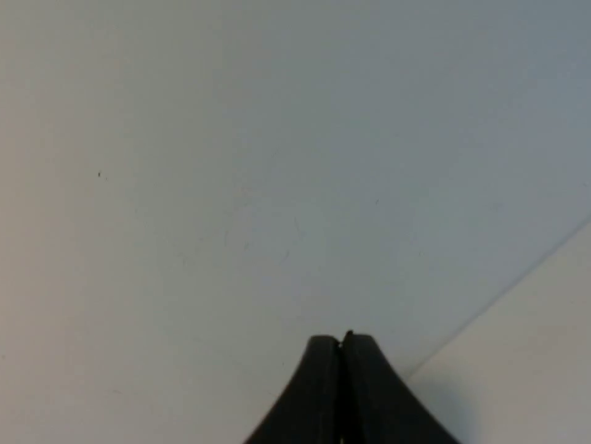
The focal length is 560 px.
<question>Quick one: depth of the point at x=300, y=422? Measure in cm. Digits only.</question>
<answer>8.1</answer>
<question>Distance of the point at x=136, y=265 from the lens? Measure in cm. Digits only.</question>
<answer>59.0</answer>
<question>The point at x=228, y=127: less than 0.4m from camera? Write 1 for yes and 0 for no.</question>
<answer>0</answer>
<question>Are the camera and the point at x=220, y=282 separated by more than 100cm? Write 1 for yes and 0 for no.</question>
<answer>0</answer>
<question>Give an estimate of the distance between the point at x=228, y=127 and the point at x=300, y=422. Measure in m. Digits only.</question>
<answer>0.472</answer>
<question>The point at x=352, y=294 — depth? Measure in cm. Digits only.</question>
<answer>58.1</answer>
